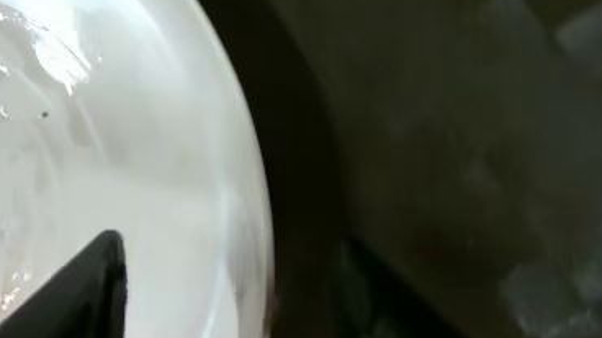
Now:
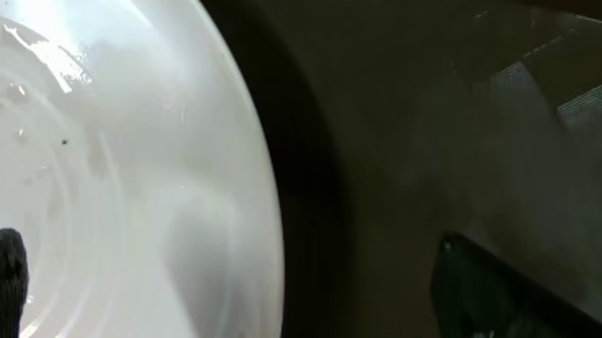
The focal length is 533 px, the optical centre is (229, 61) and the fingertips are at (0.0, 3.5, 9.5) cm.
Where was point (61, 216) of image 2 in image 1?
[48, 188]
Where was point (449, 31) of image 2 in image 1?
out of view
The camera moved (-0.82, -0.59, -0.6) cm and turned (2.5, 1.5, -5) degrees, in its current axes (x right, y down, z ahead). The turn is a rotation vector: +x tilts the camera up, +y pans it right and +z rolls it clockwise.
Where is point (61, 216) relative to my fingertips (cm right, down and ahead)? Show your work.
Same point in image 1: (48, 188)
Lens distortion: small
Without the rotation = (48, 188) rotated by (-2.5, -1.5, 5) degrees = (19, 197)
Disparity in x = 19 − 61 = -42 px
Pixels from centre = 19 − 229 = -210 px
Depth = (focal length × move right − pixels from centre × move ahead) / disparity = (533 × (-0.82) − (-210) × (-0.6)) / (-42) = (-437.06 − 126) / (-42) = -563.06 / (-42) = 13.4 cm
Right of the camera = (x − centre x) × depth / focal length = (61 − 229) × 13.4 / 533 = -4.2 cm
Down from the camera = (y − centre y) × depth / focal length = (216 − 61) × 13.4 / 533 = 3.9 cm
Offset = (right, down, depth) − fingertips = (-4.2, 3.9, 13.4) − (0.0, 3.5, 9.5) = (-4.2, 0.4, 3.9) cm
If I closed now, would that point be between the fingertips? no
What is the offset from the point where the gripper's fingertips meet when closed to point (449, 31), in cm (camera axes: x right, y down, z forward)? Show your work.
Same point in image 1: out of view, so can't triangulate
Depth ≈ 11.9 cm
Right of the camera = (x − centre x) × depth / focal length = (449 − 229) × 11.9 / 533 = 4.9 cm
Down from the camera = (y − centre y) × depth / focal length = (31 − 61) × 11.9 / 533 = -0.7 cm
Offset = (right, down, depth) − fingertips = (4.9, -0.7, 11.9) − (0.0, 3.5, 9.5) = (4.9, -4.2, 2.4) cm
If I closed now, would that point be between the fingertips? no
